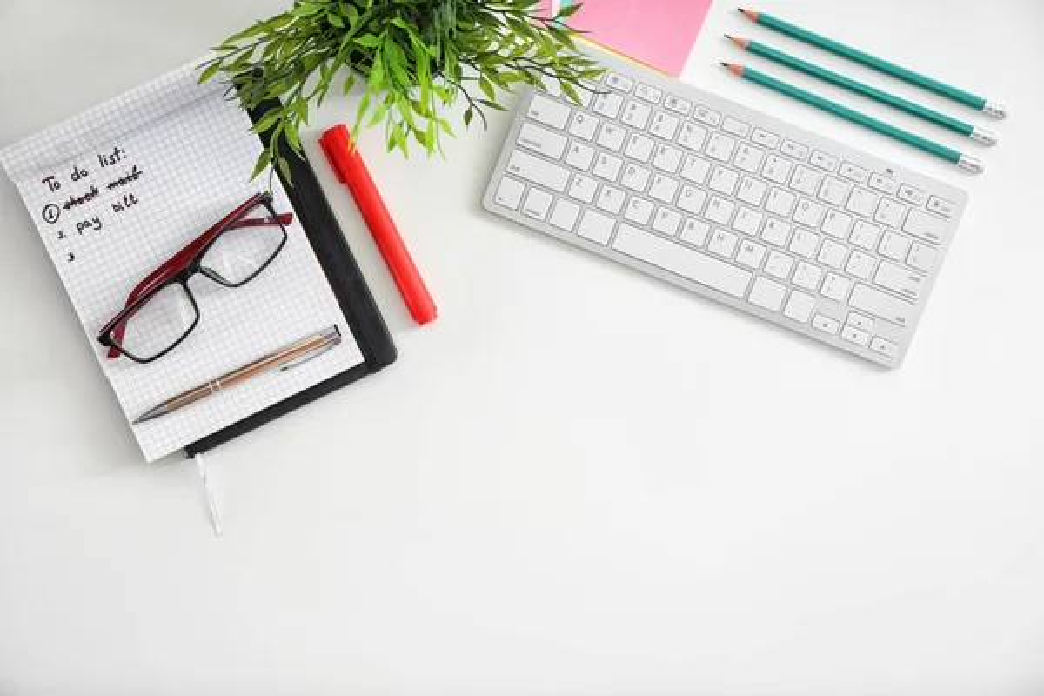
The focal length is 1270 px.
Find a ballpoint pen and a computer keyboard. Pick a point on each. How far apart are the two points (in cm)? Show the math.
Ballpoint pen: at (253, 369), depth ~ 78.1 cm
Computer keyboard: at (731, 207), depth ~ 80.4 cm
Gap across the image ~ 31.5 cm
Depth gap = 80.4 - 78.1 = 2.3 cm
Straight-line distance = sqrt(gap across the image**2 + depth gap**2) = sqrt(31.5**2 + 2.3**2) = 31.6 cm
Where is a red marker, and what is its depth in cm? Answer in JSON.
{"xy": [378, 221], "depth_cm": 79.1}
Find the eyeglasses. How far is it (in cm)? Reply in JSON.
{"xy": [207, 258], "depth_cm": 78.0}
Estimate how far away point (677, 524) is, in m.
0.818
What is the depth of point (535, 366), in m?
0.812
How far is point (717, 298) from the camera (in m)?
0.806
